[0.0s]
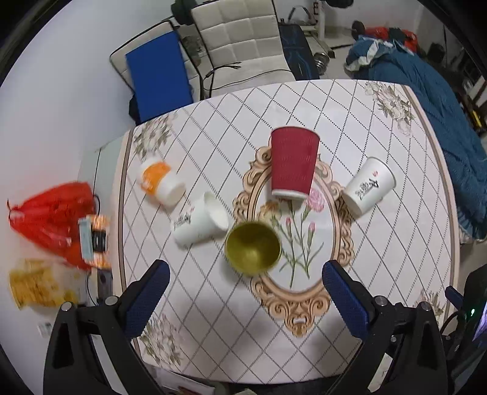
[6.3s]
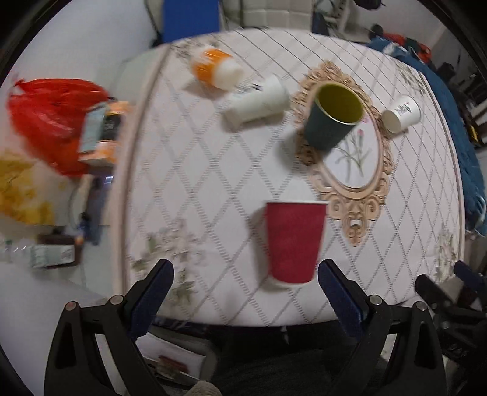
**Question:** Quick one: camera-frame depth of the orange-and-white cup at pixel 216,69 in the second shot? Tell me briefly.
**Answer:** Its depth is about 26.1 centimeters.

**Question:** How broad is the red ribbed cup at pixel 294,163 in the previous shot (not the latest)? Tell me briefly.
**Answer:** Best guess: 7.3 centimeters.

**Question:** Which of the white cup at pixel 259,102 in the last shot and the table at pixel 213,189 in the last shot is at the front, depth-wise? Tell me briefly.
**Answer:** Pretty sure it's the white cup.

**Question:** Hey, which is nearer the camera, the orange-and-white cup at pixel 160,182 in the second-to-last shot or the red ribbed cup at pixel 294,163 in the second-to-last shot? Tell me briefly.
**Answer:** The red ribbed cup is the nearer one.

